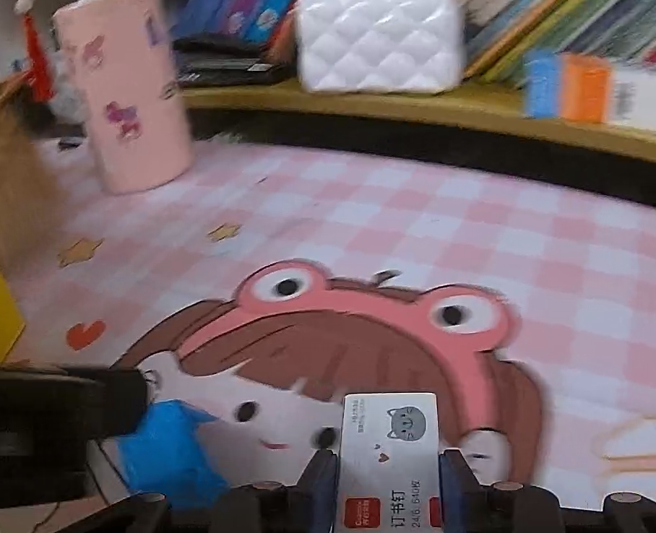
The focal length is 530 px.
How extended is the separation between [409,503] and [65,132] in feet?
2.362

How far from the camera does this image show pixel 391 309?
0.253 metres

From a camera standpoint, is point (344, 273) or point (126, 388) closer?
point (126, 388)

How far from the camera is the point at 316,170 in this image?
0.395 m

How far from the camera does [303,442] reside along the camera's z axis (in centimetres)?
19.5

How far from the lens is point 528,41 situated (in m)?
0.369

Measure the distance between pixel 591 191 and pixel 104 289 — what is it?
1.077 feet

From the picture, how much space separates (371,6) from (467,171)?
0.144 metres

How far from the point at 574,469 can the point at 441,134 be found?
290 millimetres

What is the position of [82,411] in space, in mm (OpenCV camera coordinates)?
(-37, 20, 73)

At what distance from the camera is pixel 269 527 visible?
8.5cm

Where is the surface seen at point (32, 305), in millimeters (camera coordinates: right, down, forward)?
(-188, 19, 304)

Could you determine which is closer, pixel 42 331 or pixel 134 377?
pixel 134 377

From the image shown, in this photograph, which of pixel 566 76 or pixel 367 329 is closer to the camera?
pixel 367 329

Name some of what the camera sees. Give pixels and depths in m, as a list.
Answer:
- pink cartoon mat [584,287]: 0.248 m
- white staple box [391,469]: 0.132 m

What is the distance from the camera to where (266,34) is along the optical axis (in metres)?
0.491

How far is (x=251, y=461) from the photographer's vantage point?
0.625 feet

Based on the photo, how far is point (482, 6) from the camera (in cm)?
37.4
